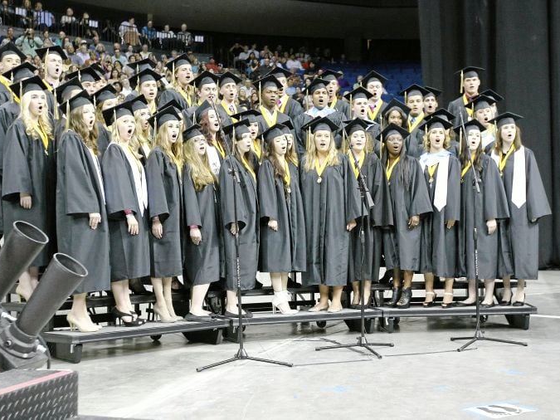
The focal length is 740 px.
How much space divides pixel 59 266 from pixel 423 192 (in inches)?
169

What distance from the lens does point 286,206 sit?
6324 mm

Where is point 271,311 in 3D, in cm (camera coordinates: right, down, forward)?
(-7, 91, 663)

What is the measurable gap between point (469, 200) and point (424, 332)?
123 centimetres

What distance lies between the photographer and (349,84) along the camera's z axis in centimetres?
2252

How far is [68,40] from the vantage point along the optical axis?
16.5 metres

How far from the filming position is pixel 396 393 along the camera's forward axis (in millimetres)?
4202

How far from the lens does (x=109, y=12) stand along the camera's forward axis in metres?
21.6

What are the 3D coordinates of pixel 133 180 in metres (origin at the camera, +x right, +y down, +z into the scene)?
(-1.12, -0.22, 5.64)

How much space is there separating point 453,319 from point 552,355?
6.67ft

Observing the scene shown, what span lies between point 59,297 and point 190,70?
4902mm

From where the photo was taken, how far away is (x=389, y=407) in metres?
3.89

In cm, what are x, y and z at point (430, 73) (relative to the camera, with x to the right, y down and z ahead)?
(249, -225, 1215)

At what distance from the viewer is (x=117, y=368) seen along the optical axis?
16.5 ft

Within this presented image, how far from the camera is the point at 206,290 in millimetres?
6036

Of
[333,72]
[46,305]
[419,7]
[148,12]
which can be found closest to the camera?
[46,305]

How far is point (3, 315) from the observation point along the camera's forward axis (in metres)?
3.03

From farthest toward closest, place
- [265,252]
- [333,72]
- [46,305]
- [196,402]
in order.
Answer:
[333,72] → [265,252] → [196,402] → [46,305]

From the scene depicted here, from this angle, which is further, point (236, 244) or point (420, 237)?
point (420, 237)

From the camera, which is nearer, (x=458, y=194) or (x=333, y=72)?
(x=458, y=194)

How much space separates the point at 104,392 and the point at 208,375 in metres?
0.70

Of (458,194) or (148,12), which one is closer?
(458,194)

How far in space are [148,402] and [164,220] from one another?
79.1 inches
